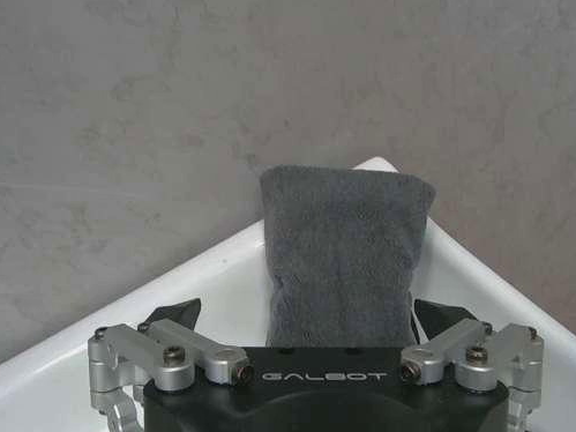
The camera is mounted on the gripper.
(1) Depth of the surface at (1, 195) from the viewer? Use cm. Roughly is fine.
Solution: 22
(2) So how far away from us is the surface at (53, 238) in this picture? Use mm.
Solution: 246
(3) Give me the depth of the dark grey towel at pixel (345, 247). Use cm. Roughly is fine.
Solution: 24
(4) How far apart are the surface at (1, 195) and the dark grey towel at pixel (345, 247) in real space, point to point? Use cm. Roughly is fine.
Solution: 18
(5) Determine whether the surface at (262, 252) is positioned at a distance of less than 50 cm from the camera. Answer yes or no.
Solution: Yes
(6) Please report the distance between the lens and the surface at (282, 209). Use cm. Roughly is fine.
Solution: 25
